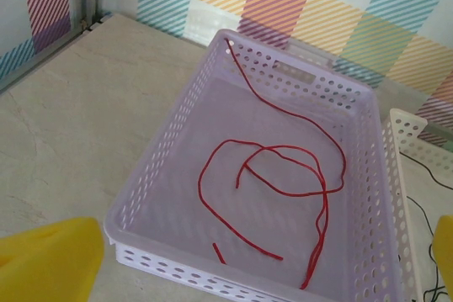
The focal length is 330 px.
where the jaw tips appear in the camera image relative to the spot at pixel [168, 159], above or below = below
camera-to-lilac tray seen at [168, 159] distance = 39.0 cm
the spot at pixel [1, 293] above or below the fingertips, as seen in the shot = below
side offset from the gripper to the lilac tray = 11.3 cm to the left
